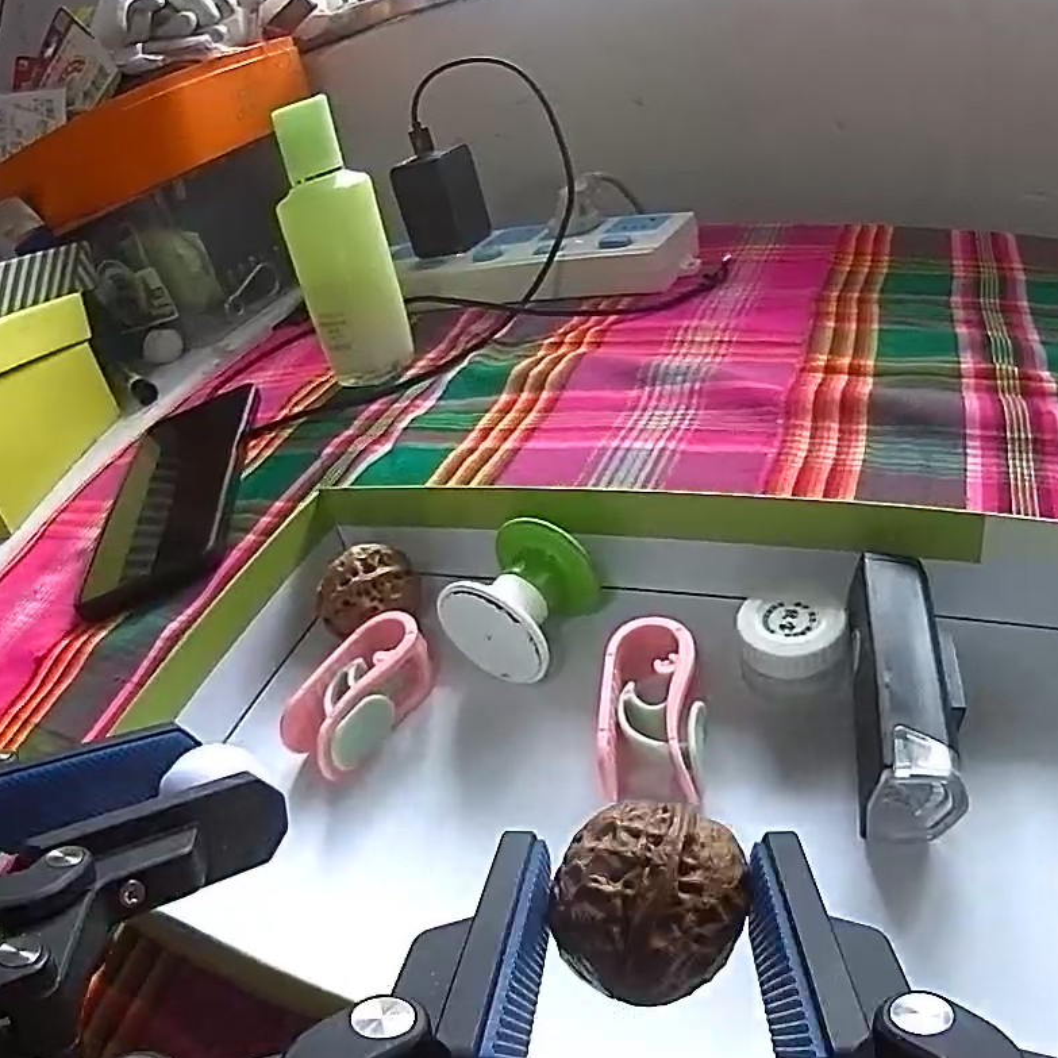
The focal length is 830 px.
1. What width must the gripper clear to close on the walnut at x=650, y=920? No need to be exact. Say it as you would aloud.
three centimetres
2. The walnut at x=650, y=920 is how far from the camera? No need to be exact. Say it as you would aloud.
eleven centimetres
